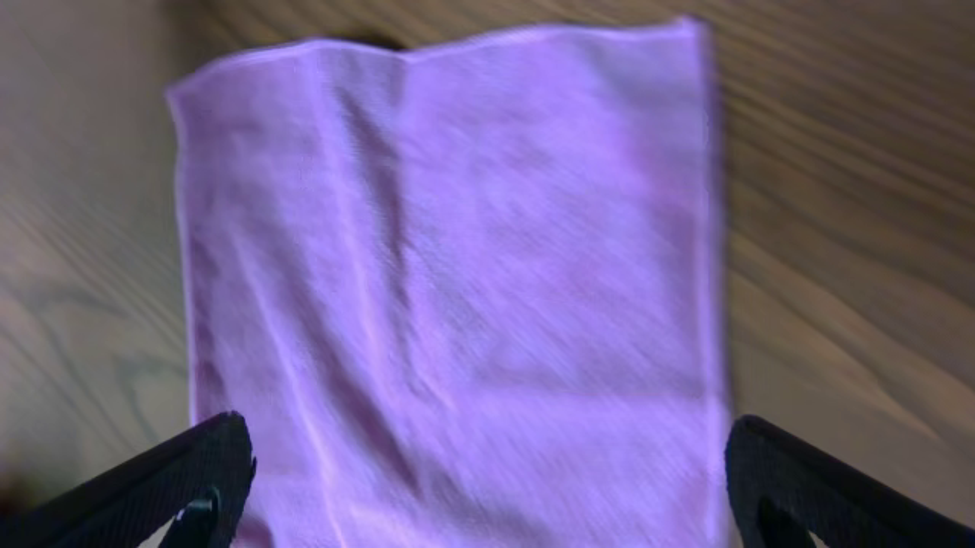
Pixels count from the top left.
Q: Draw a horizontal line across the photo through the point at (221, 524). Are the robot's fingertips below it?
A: No.
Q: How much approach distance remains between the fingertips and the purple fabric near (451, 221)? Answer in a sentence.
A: Measured along the approach axis, the fingertips are short of the purple fabric near (451, 221) by 162 mm.
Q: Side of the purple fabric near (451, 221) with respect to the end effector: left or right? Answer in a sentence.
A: Relative to the gripper, the purple fabric near (451, 221) is on the left.
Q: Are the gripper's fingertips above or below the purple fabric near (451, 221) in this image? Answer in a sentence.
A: In the image, the gripper's fingertips are below the purple fabric near (451, 221).
